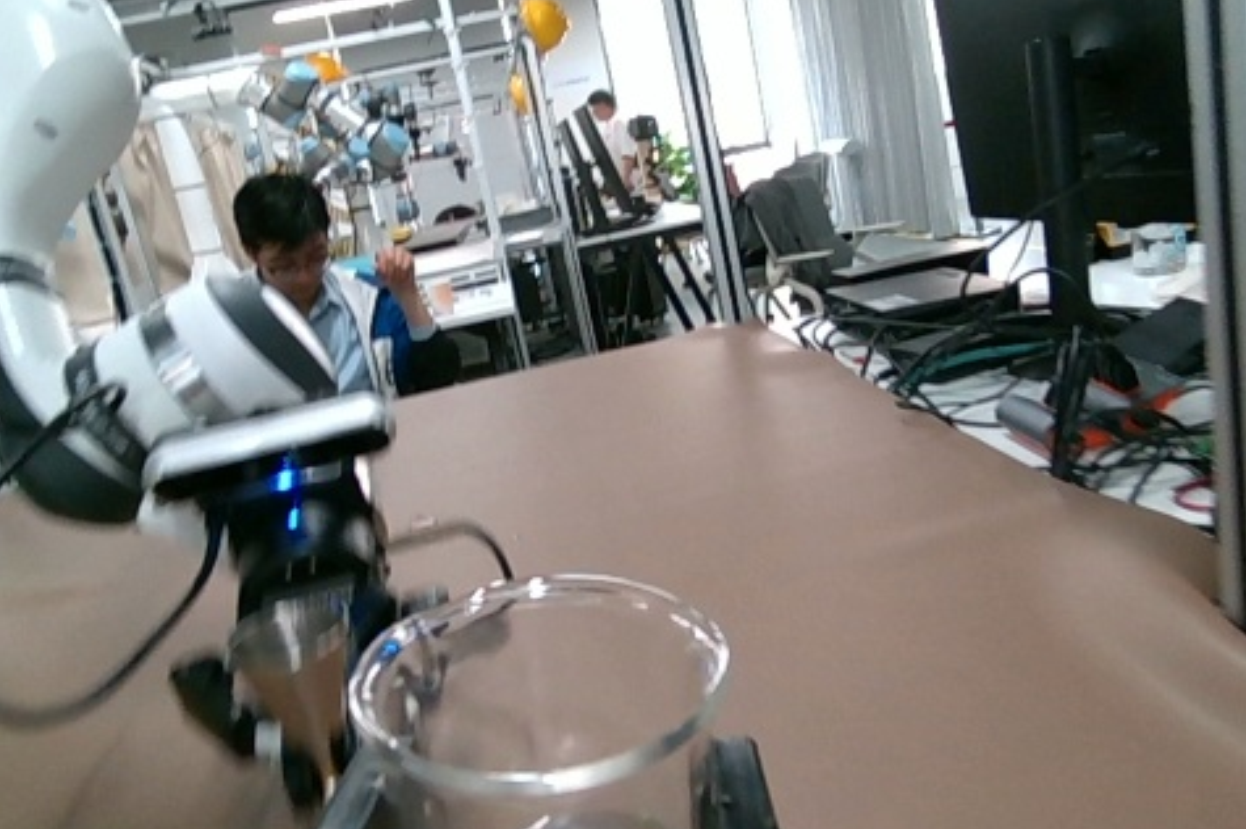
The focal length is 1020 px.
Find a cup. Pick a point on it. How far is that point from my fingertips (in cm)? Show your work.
Where the fingertips would meet: pixel (561, 783), depth ≈ 16.4 cm
Cup: pixel (536, 712), depth ≈ 16.7 cm
Ahead = object depth - fingertip depth = 16.7 - 16.4 = 0.3 cm
Right of the fingertips ≈ -0.4 cm
Down from the fingertips ≈ -1.1 cm
Distance = √(ahead² + right² + down²) = √(0.3² + (-0.4)² + (-1.1)²) = 1.2 cm
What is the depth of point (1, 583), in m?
1.04
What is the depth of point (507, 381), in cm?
152.2
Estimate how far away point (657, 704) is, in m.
0.16
